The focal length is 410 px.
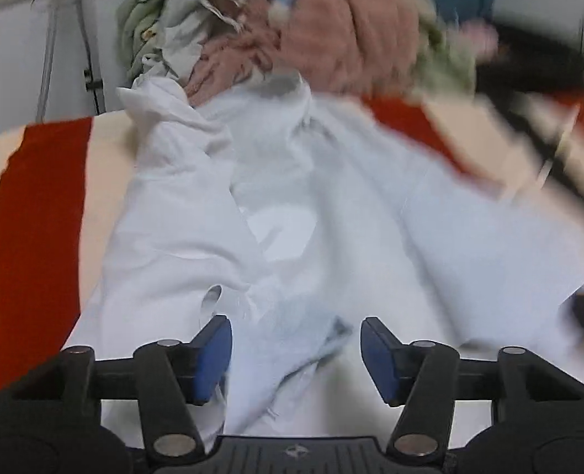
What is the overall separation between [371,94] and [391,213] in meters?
0.848

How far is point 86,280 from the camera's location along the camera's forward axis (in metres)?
0.204

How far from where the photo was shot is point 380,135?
374 mm

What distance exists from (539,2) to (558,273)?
1.861m

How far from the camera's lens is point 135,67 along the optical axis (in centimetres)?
105.1

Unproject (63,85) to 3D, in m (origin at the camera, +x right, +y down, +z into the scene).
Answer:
(-0.730, -0.477, 1.102)

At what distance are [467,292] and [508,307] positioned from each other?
2.6cm

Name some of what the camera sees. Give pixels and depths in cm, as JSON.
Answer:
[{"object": "shirt", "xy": [349, 218], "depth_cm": 26.5}]

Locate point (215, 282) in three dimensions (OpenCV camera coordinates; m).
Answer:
(-0.036, 0.022, 0.193)

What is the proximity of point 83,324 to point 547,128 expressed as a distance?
593 millimetres

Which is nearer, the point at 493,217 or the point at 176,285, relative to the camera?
the point at 176,285

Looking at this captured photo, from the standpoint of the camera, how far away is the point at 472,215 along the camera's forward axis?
289 mm

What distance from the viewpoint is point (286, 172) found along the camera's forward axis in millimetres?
313

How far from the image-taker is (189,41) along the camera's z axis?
36.80 inches

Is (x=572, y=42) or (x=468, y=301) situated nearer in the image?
(x=468, y=301)

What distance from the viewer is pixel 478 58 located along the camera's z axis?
1.093 meters

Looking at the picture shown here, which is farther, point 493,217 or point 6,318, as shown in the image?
point 493,217

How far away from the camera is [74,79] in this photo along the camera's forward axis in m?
1.106
